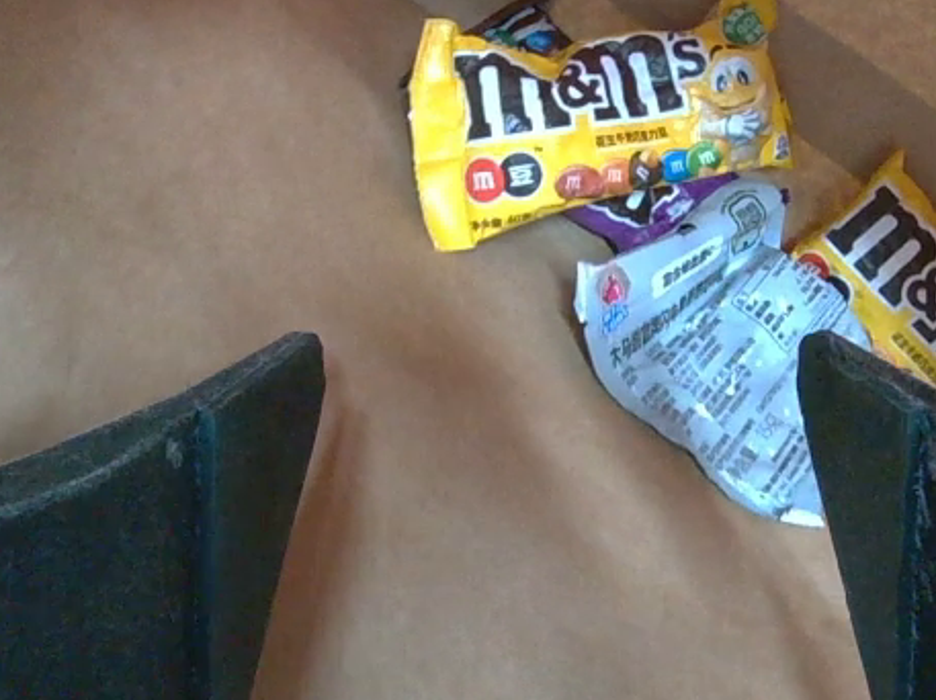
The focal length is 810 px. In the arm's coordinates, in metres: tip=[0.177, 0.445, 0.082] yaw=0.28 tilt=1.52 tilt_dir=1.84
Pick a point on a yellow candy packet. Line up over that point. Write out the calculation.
Yellow candy packet: at (525, 136)
Where the gripper would land: (487, 448)
Offset right in the picture ~ -0.001 m
Offset up in the picture ~ 0.081 m
Picture right, in the arm's axes = (cos(yaw), sin(yaw)) = (cos(0.28), sin(0.28)) = (0.961, 0.276)
Picture up, in the arm's axes = (-sin(yaw), cos(yaw)) = (-0.276, 0.961)
Move = offset right * picture right + offset up * picture up = -0.001 * (0.961, 0.276) + 0.081 * (-0.276, 0.961) = (-0.023, 0.078) m
Target = tip + move = (0.177, 0.445) + (-0.023, 0.078) = (0.154, 0.523) m
Distance to move = sqrt((-0.023)**2 + 0.078**2) = 0.081 m
Lined up before the move (within 0.02 m)? 0.081 >= 0.02, so no
